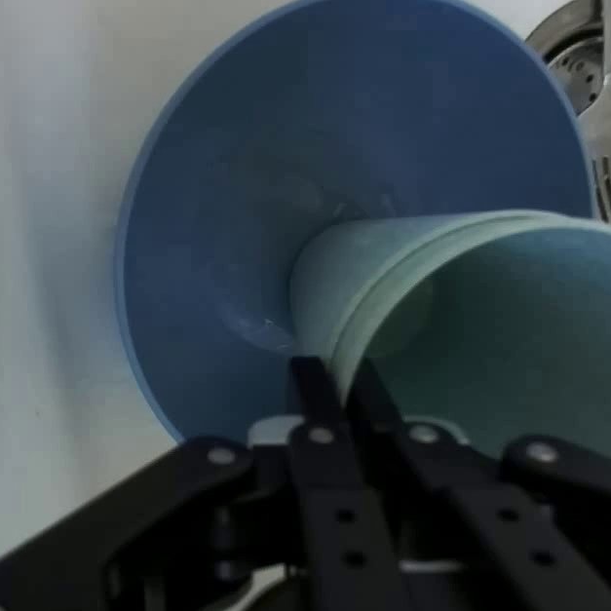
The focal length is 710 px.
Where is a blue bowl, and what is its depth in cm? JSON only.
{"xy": [374, 107], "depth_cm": 27.2}
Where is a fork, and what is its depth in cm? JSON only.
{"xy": [599, 117], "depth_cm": 33.0}
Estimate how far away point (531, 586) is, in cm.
8.3
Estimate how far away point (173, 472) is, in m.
0.115
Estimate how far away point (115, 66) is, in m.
0.249
